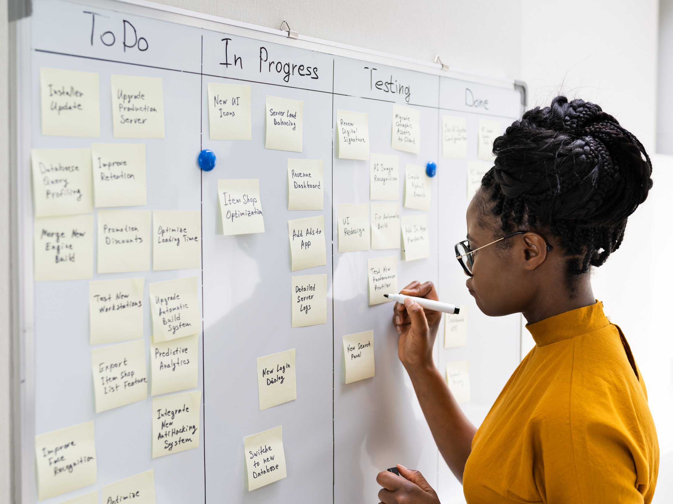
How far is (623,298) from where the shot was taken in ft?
6.50

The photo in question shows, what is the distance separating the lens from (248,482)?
987 millimetres

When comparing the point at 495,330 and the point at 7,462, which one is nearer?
the point at 7,462

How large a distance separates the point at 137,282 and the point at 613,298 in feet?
5.75

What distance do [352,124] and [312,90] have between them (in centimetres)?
12

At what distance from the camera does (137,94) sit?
831 millimetres

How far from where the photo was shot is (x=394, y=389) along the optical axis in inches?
48.6

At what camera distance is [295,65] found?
1.01m

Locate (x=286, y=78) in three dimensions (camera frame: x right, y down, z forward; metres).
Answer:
(-0.10, -0.33, 1.00)

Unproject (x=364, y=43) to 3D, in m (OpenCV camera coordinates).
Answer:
(0.06, -0.46, 1.14)

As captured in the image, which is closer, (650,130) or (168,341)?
(168,341)

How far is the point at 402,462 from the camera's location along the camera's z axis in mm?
1261

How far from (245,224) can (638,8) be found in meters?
1.90

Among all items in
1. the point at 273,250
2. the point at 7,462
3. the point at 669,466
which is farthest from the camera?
the point at 669,466

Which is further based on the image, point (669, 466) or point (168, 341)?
point (669, 466)

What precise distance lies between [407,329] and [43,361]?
0.75m

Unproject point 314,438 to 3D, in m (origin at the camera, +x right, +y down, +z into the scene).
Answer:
(-0.05, 0.39, 1.09)

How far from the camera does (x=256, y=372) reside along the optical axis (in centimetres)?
99

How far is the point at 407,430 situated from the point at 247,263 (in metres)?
0.61

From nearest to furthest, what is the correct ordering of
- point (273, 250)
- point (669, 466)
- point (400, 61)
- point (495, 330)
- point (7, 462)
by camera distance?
point (7, 462) → point (273, 250) → point (400, 61) → point (495, 330) → point (669, 466)

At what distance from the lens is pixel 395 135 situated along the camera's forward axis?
3.89ft

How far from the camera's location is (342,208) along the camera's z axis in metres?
1.11

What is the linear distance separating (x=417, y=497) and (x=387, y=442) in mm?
183
